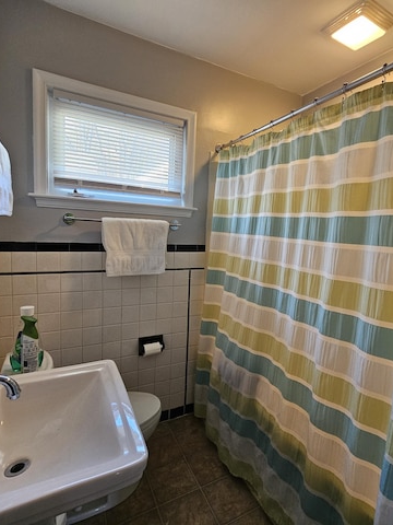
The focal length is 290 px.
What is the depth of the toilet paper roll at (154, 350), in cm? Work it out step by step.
Endpoints: (143, 350), (163, 346)
Real span ≈ 13.0 cm
Span in the image = √((163 - 143)² + (350 - 346)²) = 20 px
Distance = focal length × real span / span in the image = 290 × 13.0 / 20 = 188.5 cm
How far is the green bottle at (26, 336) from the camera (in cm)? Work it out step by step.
Endpoints: (29, 305), (25, 372)
Real span ≈ 28.3 cm
Span in the image = √((29 - 25)² + (372 - 305)²) = 67 px
Distance = focal length × real span / span in the image = 290 × 28.3 / 67 = 122.5 cm
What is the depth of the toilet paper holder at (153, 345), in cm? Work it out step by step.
Endpoints: (137, 345), (165, 345)
Real span ≈ 17.7 cm
Span in the image = 165 - 137 = 28 px
Distance = focal length × real span / span in the image = 290 × 17.7 / 28 = 183.3 cm
